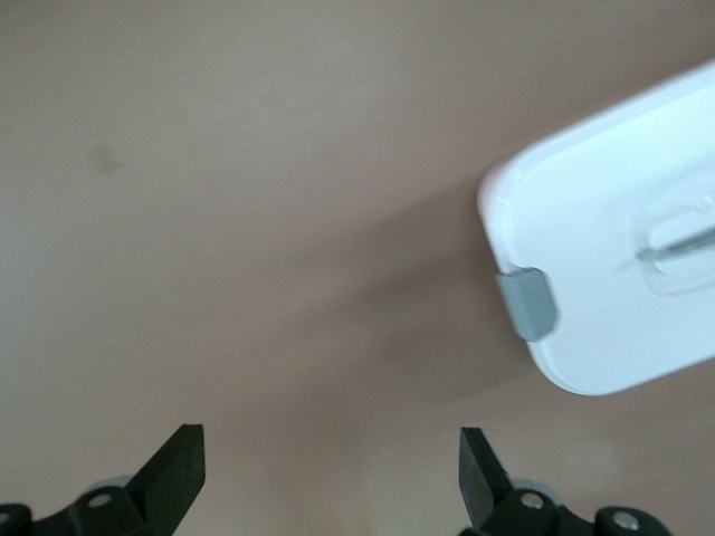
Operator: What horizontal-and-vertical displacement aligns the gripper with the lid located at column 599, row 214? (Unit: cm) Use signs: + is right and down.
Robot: (20.0, -9.2)
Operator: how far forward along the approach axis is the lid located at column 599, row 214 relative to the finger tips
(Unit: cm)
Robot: 18.8
